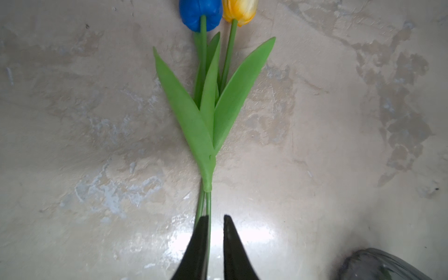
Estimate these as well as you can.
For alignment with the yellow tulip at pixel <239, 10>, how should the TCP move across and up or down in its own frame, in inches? right: 0.9 inches and up: 4.6 inches
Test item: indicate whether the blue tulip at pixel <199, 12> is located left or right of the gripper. left
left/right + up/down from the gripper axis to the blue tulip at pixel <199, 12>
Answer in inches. left: 0.4 inches and up: 4.5 inches
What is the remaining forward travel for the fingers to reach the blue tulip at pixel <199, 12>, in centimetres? 9.1 centimetres
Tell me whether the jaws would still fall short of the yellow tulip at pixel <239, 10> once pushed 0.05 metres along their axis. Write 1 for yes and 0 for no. 1
